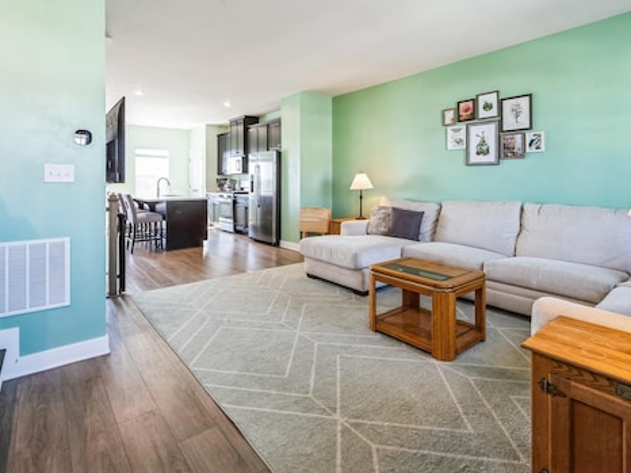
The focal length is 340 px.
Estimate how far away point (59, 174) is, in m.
2.207
